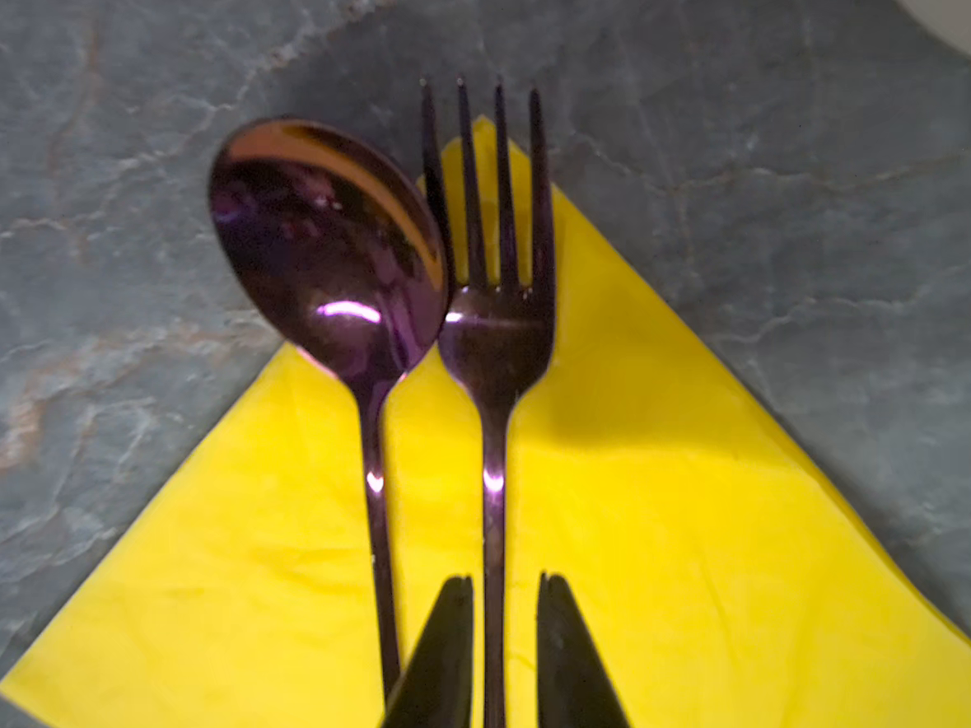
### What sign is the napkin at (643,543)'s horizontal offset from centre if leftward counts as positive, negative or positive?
Negative.

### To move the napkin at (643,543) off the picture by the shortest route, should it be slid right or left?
Right.

